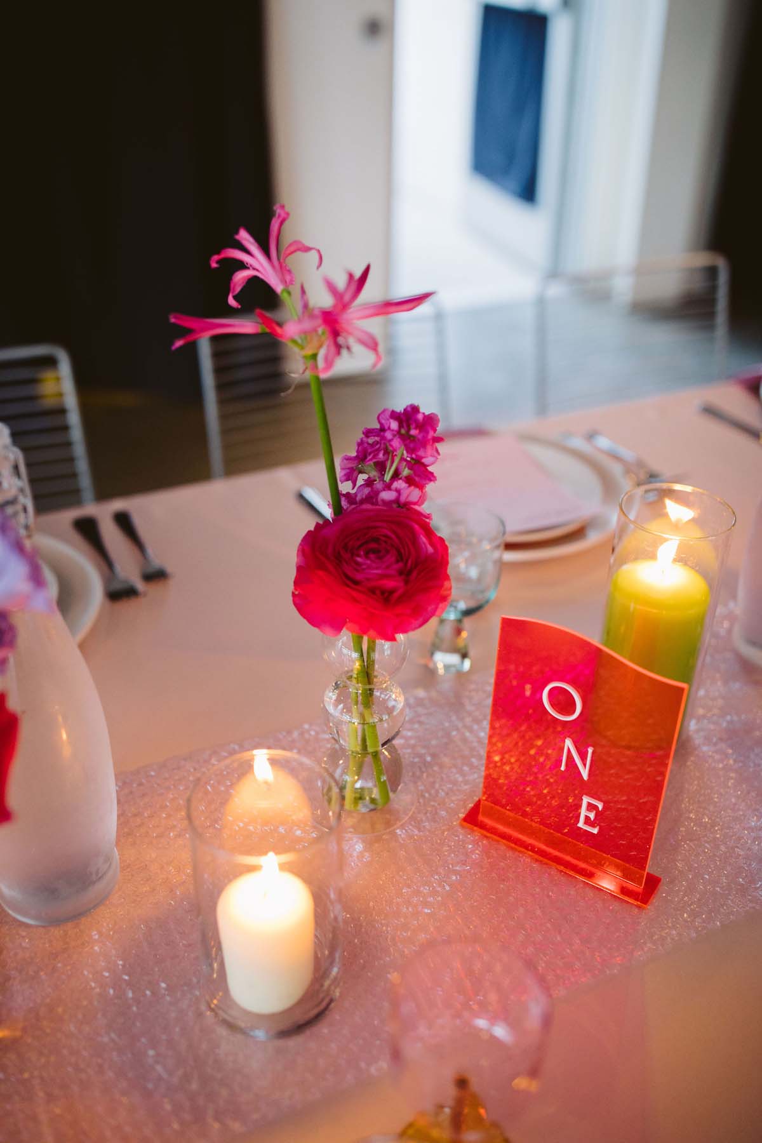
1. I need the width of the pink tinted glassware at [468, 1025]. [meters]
I'd estimate 0.077m.
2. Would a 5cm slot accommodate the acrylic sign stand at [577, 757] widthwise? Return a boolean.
False
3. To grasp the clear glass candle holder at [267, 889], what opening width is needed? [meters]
I'd put it at 0.078m.
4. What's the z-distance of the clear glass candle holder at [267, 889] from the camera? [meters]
Maybe 0.783m.
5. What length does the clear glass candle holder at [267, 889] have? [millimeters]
It measures roughly 154mm.
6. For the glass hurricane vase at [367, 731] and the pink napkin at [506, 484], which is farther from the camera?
The pink napkin, by depth.
